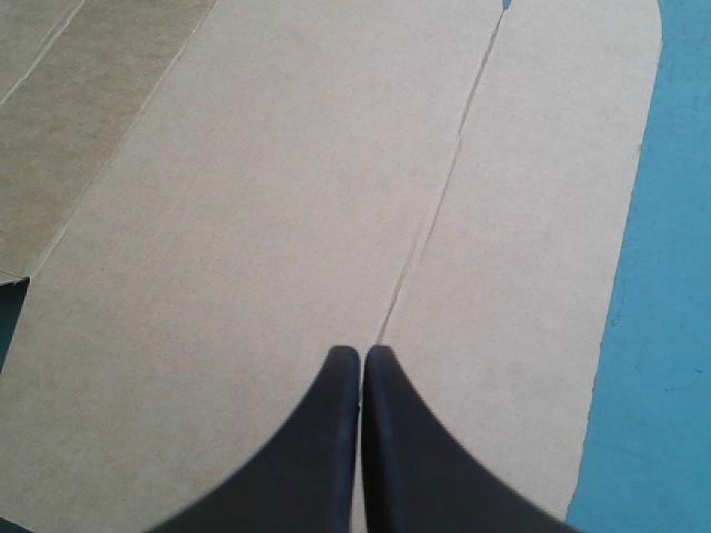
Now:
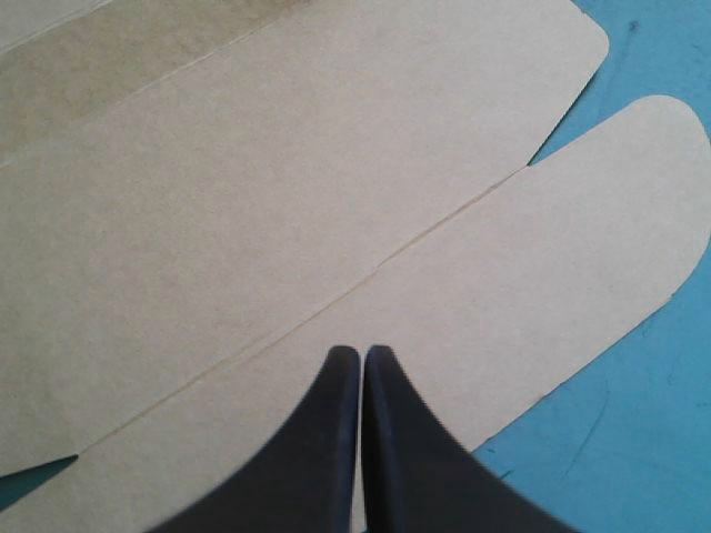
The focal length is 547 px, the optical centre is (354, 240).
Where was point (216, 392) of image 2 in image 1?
[189, 399]
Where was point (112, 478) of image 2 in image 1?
[86, 489]
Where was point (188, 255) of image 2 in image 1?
[157, 262]
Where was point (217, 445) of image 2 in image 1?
[192, 452]
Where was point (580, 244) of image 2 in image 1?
[548, 236]
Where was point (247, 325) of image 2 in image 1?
[219, 330]
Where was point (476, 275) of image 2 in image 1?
[447, 271]
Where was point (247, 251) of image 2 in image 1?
[217, 255]
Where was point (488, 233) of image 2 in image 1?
[458, 228]
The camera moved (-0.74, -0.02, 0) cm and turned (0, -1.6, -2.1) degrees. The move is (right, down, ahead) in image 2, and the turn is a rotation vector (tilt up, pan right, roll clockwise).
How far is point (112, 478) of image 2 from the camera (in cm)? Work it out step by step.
Match in image 1: (86, 489)
Lens distortion: small
Corrected for the turn = (86, 489) rotated by (0, 1.6, 2.1) degrees = (96, 476)
Disparity in x = 96 - 112 = -16 px
Pixels from centre = 96 - 354 = -258 px
Depth = (focal length * move right - pixels from centre * move ahead) / disparity = (547 * (-0.74) - (-258) * 0) / (-16) = (-404.78 - 0) / (-16) = -404.78 / (-16) = 25.3 cm
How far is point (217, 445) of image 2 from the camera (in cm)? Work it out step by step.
Match in image 1: (192, 452)
Lens distortion: small
Corrected for the turn = (192, 452) rotated by (0, 1.6, 2.1) degrees = (201, 445)
Disparity in x = 201 - 217 = -16 px
Pixels from centre = 201 - 354 = -153 px
Depth = (focal length * move right - pixels from centre * move ahead) / disparity = (547 * (-0.74) - (-153) * 0) / (-16) = (-404.78 - 0) / (-16) = -404.78 / (-16) = 25.3 cm
